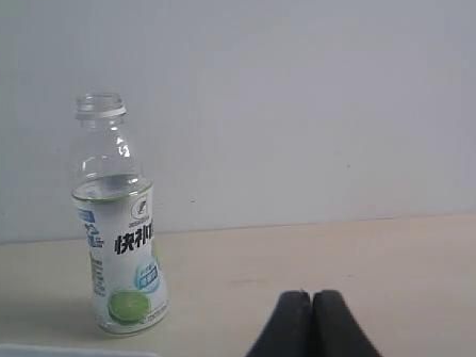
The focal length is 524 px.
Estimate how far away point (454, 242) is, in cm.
66.2
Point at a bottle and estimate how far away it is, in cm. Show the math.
Pixel: (117, 235)
Opposite edges: (93, 94), (140, 332)
Size in pixels = √((140 - 93)² + (332 - 94)²) = 243 px
Physical size ≈ 22.9 cm
Distance = focal length × physical size / size in pixels = 524 × 22.9 / 243 = 49.4 cm
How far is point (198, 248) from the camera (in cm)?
68.0
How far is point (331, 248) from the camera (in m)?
0.662
